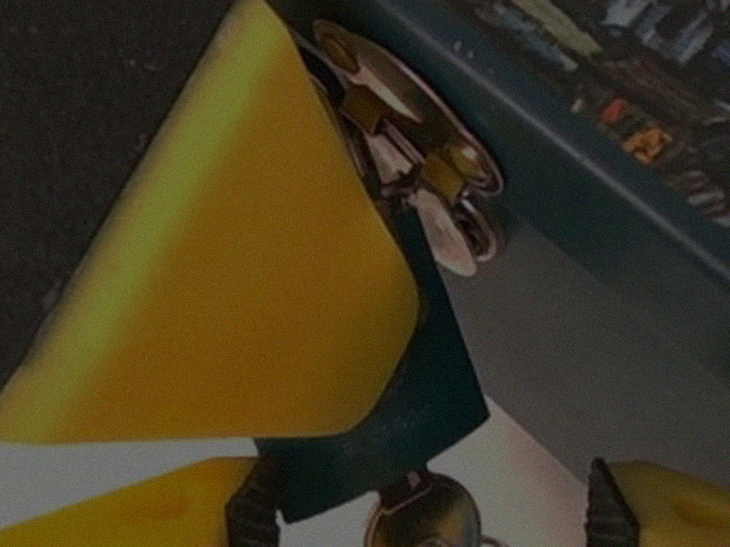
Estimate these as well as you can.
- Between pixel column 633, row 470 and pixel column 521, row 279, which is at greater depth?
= pixel column 521, row 279
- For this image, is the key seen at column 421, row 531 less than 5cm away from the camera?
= no
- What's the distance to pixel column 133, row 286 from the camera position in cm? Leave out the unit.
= 6.3
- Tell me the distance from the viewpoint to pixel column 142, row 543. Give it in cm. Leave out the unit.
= 7.7
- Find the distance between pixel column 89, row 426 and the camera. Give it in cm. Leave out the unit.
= 6.4
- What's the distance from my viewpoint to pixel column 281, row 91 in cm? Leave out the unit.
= 6.8
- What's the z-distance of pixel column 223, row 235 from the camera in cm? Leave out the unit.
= 6.7
